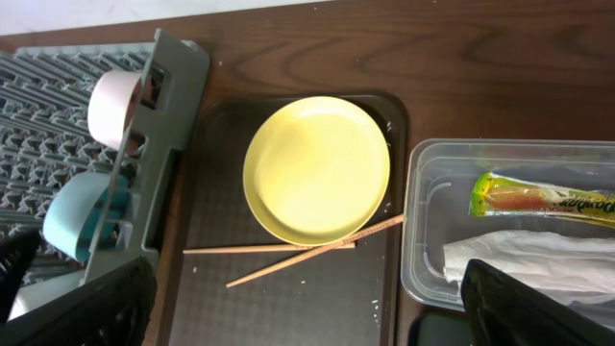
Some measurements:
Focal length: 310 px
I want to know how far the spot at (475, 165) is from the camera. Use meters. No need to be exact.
Depth: 0.33 meters.
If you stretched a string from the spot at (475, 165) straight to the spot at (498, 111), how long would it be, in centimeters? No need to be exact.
Approximately 7 centimeters.
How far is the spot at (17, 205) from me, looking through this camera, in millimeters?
550 millimeters from the camera.
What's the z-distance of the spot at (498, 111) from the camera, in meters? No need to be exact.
Looks like 0.34 meters.
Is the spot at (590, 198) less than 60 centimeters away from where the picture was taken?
yes
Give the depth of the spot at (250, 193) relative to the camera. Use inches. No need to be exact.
The depth is 16 inches.
